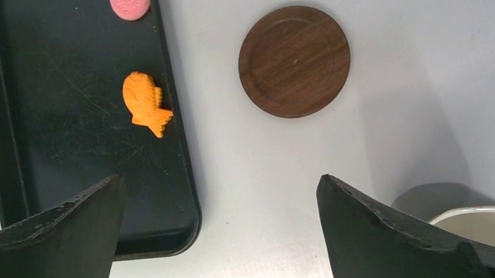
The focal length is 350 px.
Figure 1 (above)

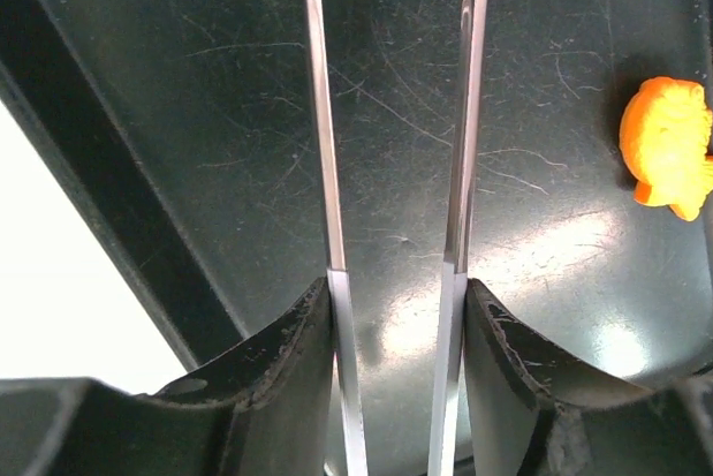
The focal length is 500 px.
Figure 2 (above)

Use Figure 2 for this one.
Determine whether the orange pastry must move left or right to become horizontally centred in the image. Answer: left
